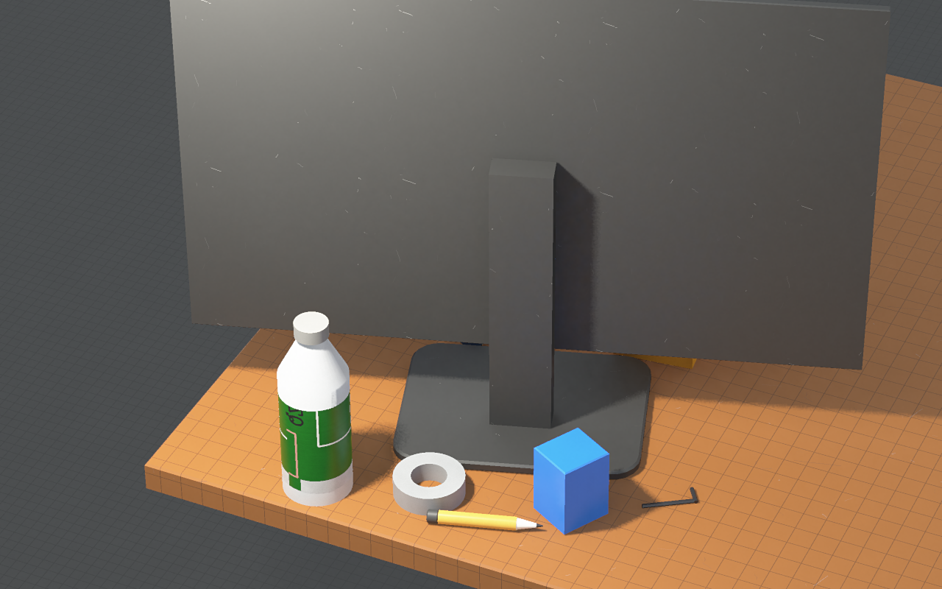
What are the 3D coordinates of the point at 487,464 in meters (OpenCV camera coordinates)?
(0.015, 0.150, 2.971)

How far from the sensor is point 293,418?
2888 mm

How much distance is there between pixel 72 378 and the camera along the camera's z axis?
4.233 m

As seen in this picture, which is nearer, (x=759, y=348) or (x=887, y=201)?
(x=759, y=348)

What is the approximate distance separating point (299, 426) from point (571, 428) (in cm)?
26.4

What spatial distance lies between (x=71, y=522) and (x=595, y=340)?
120.9 centimetres

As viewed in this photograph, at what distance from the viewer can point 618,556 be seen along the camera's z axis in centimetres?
288.4

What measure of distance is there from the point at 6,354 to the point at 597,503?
5.031ft

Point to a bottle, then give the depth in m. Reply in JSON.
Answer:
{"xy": [314, 416], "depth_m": 2.880}

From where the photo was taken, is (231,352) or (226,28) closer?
(226,28)

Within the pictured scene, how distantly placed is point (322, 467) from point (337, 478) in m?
0.022

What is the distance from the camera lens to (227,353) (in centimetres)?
427.4

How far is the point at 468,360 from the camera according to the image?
10.132 ft

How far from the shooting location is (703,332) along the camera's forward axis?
2957 mm

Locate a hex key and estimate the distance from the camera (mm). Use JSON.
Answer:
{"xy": [673, 502], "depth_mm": 2936}

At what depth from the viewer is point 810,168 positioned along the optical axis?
2.841 metres

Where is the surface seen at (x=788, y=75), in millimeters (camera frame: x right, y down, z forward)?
(262, -181, 2789)

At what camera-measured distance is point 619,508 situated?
2935mm

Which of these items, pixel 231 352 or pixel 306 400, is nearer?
pixel 306 400
